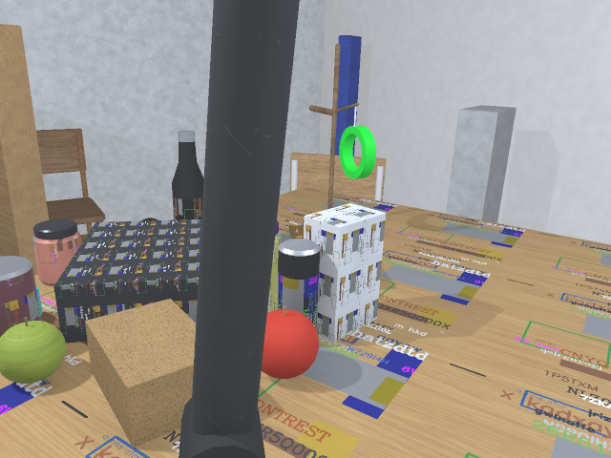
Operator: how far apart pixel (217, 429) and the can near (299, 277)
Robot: Straight-line distance, pixel (217, 429) to the can near (299, 277): 30.0 centimetres.
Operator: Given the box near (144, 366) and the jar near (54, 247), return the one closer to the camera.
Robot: From the camera's viewpoint, the closer of the box near (144, 366) and the jar near (54, 247) is the box.
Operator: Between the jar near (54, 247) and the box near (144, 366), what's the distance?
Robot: Going straight from the jar near (54, 247) to the box near (144, 366) covers 38.6 centimetres.
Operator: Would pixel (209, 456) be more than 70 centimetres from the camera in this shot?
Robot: No.
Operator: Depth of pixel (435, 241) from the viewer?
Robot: Pixel (435, 241) lies at roughly 104.2 centimetres from the camera.
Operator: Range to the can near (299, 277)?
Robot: The camera sees the can near (299, 277) at a depth of 60.4 centimetres.
